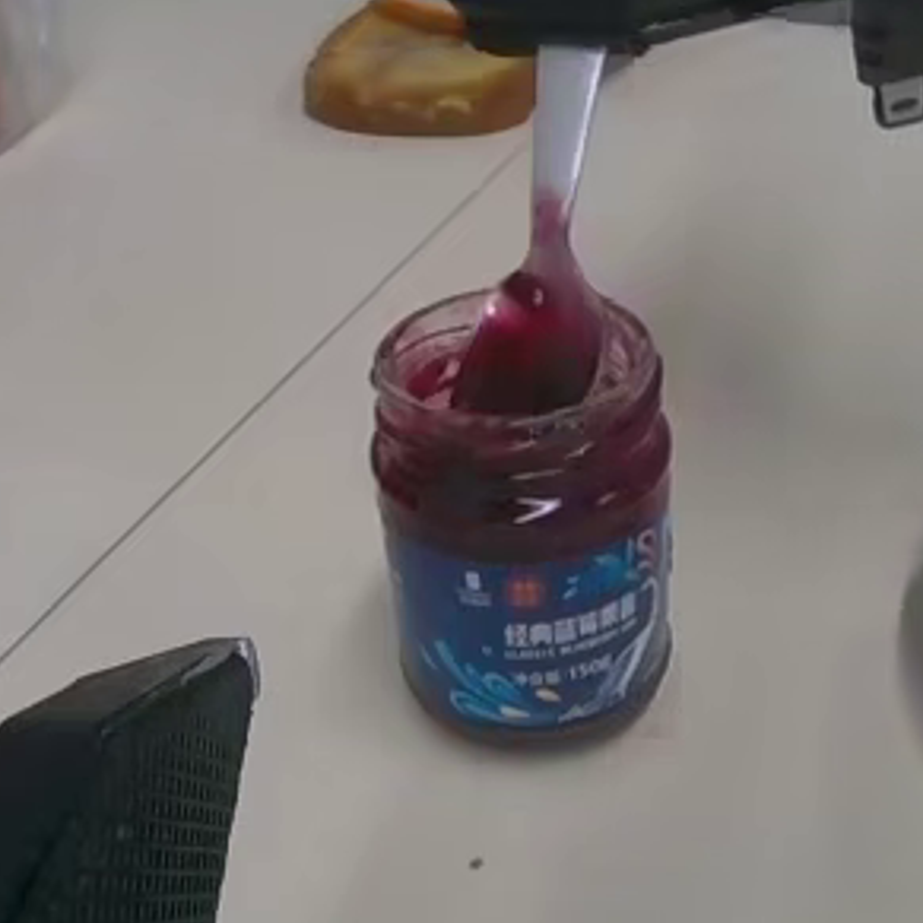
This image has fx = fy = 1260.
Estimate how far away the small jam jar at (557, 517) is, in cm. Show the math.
Actual span: about 5.3 cm
Edge pixels: (385, 517), (667, 517)
Apparent span = 667 - 385 = 282 px
Distance from the camera = focal length * actual span / apparent span = 1260 * 5.3 / 282 = 23.7 cm
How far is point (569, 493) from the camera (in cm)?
22.0
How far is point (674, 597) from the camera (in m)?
0.300
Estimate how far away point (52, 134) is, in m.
0.541
